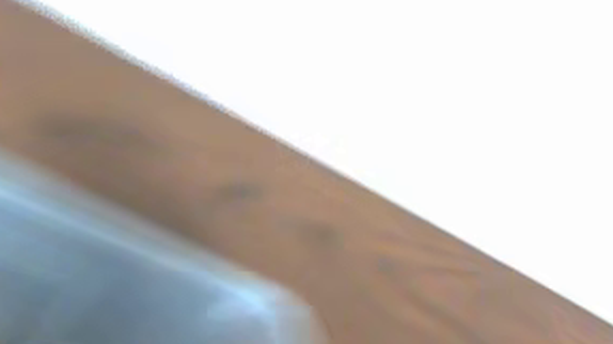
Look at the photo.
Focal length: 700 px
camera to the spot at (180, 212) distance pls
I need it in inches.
19.6
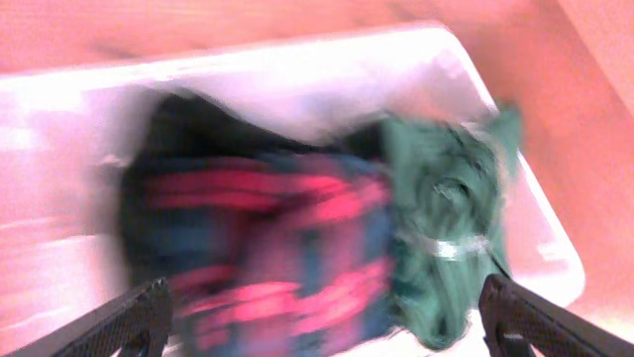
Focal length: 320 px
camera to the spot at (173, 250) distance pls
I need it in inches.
7.8
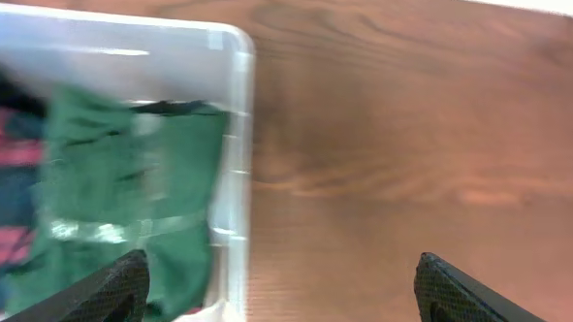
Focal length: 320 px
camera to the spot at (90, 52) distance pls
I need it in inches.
11.9
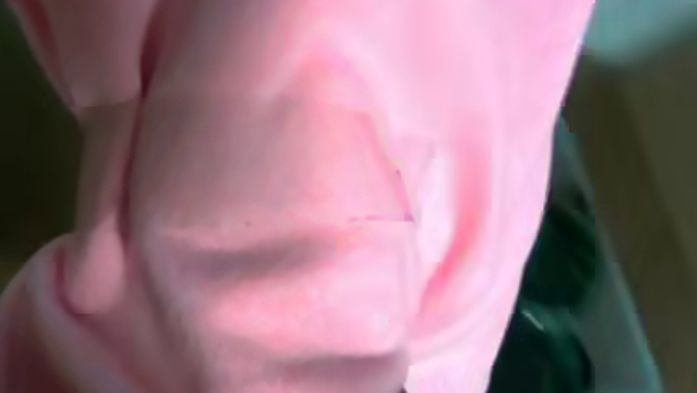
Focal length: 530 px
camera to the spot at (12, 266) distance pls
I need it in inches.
11.9
